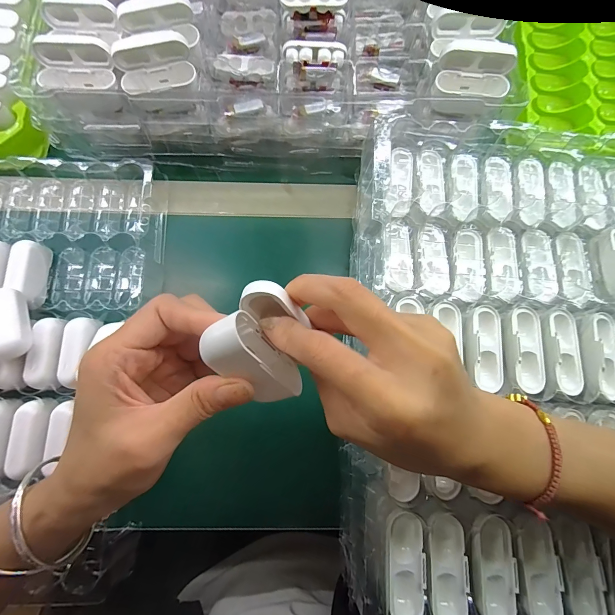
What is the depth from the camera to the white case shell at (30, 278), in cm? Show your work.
Edge pixels: (43, 245), (30, 308)
Actual size across the view ≈ 6.2 cm
Size in pixels = sqrt((43 - 30)^2 + (308 - 245)^2) = 64 px
Focal length ≈ 320 px
Depth = focal length * actual size / size in pixels = 320 * 6.2 / 64 = 31.0 cm
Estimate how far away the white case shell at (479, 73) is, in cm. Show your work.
Edge pixels: (430, 87), (511, 86)
Actual size across the view ≈ 7.3 cm
Size in pixels = sqrt((511 - 430)^2 + (87 - 86)^2) = 81 px
Depth = focal length * actual size / size in pixels = 320 * 7.3 / 81 = 28.8 cm
